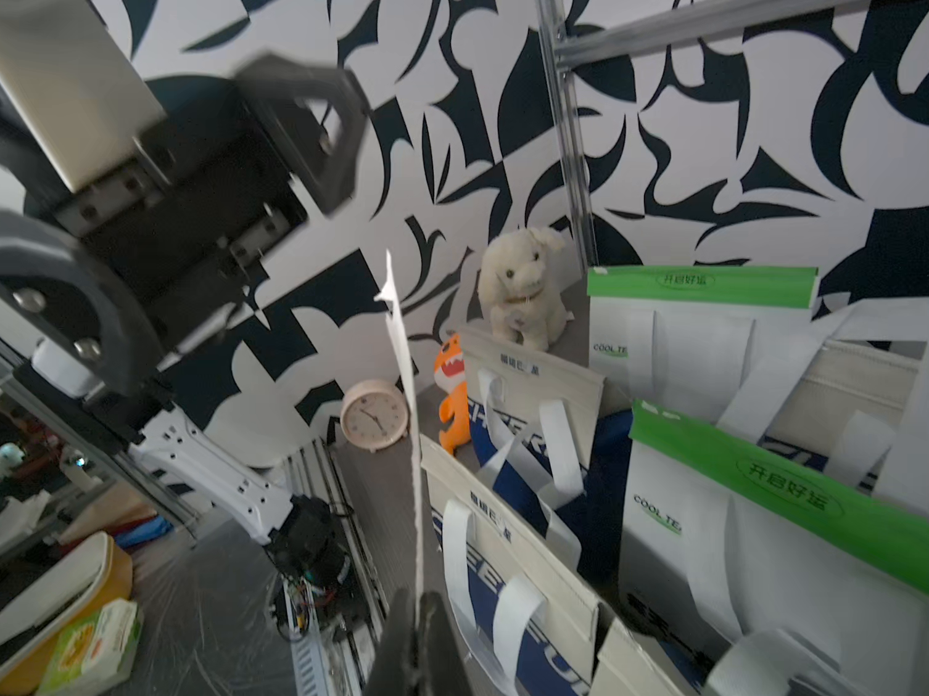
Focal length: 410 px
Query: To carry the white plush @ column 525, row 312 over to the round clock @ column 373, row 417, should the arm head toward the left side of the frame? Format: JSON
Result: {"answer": "yes"}
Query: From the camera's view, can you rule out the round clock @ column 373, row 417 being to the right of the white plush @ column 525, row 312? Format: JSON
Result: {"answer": "yes"}
